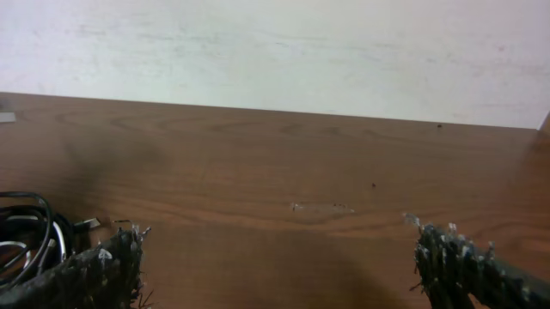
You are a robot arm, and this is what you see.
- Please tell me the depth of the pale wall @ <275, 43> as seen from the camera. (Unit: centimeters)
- roughly 54.7cm
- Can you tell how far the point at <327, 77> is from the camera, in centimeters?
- roughly 57.4cm
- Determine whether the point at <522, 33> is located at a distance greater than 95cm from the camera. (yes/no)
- no
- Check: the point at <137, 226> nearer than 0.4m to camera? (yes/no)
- yes
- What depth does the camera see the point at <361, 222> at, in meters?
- roughly 0.337m
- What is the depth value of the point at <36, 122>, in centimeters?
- roughly 51.4cm
